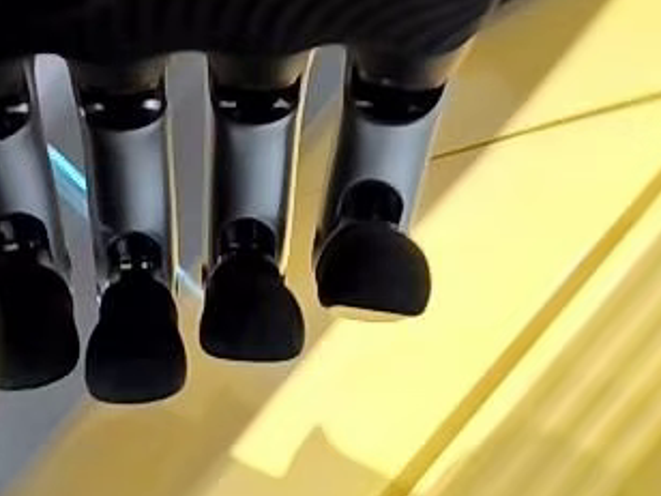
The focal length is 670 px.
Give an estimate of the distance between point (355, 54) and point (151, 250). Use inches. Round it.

My estimate is 2 in.

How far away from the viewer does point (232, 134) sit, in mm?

About 131 mm.

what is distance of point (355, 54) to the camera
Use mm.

Estimated at 110 mm.

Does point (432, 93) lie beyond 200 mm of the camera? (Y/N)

N

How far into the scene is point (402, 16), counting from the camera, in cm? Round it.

8 cm from the camera.

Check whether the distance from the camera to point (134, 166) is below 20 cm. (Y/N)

Y

